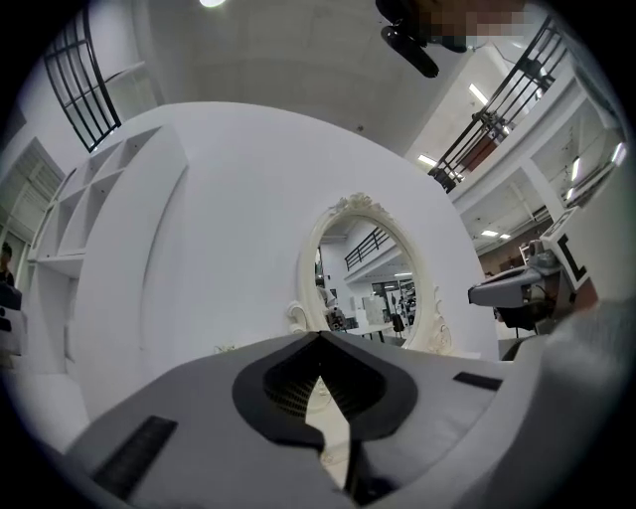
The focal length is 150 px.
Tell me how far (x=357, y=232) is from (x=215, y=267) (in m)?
0.564

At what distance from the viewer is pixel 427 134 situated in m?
3.398

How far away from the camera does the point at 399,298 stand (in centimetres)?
56.1

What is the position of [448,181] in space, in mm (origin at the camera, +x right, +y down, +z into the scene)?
(3087, -1756, 2695)

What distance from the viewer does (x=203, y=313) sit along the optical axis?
0.373 meters

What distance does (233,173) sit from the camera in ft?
1.975

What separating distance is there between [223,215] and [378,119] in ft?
16.679

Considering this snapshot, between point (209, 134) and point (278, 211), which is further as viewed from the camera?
point (209, 134)

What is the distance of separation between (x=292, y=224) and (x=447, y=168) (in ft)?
13.613

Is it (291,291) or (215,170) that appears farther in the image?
(215,170)

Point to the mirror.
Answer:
(373, 289)

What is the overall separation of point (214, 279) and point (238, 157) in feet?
2.112

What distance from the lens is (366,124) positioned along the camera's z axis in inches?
135.85

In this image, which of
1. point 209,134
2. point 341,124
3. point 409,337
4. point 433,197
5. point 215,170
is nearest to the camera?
point 409,337

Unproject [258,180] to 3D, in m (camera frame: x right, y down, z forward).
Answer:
(-0.273, -0.338, 0.612)

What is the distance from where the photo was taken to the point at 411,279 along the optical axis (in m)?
0.610

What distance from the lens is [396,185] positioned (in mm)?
830

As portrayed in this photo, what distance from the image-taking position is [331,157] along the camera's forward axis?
2.609ft
